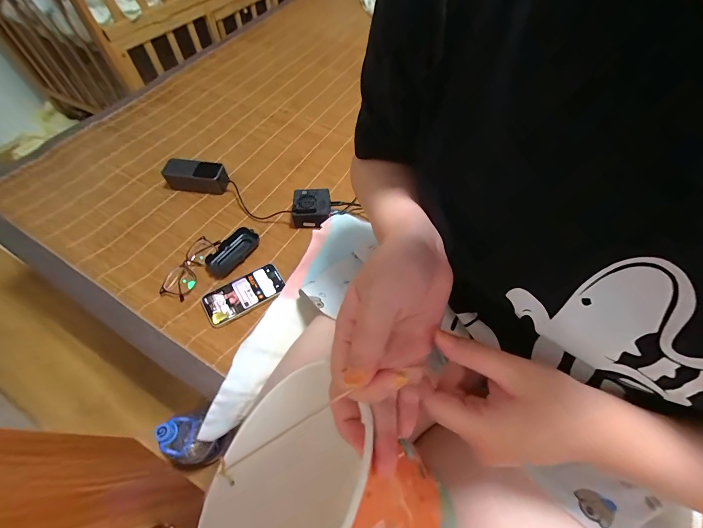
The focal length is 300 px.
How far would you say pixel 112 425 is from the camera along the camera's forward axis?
82.9 centimetres

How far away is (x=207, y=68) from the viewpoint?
3.190 ft

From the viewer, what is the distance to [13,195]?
67.6cm

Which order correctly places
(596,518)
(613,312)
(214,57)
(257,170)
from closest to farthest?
1. (613,312)
2. (596,518)
3. (257,170)
4. (214,57)

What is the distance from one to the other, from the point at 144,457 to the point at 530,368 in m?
0.746

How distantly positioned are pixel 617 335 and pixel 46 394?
1.235 m

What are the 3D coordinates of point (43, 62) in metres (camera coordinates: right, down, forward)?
(-0.987, -0.643, 0.974)

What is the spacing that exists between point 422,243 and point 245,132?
0.760 meters

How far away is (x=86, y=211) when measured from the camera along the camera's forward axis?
68.2 cm

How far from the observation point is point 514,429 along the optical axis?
199mm

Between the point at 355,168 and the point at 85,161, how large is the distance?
782 millimetres

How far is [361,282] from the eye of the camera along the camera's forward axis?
19.4cm

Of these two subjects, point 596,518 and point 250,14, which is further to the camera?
point 250,14

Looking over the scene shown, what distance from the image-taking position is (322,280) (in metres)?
0.478

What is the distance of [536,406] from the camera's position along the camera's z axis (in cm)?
19.4

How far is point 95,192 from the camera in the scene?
67.9cm

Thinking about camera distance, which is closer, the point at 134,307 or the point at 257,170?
the point at 134,307

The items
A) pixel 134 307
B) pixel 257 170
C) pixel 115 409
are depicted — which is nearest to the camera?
pixel 134 307

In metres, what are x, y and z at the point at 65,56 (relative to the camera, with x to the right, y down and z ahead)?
(-0.861, -0.624, 0.916)

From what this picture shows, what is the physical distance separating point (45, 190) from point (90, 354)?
46.8cm

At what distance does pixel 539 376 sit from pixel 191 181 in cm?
72.5

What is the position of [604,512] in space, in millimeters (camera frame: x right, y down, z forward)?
(233, 229, 280)

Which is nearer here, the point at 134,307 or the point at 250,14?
the point at 134,307
